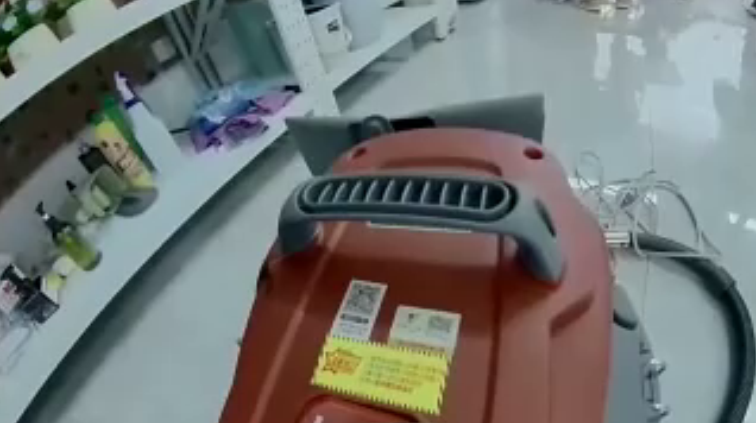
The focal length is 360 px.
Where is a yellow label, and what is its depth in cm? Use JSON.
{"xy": [405, 379], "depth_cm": 14.6}
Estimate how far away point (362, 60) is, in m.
1.163
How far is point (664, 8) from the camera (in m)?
1.707
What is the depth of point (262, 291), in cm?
19.4
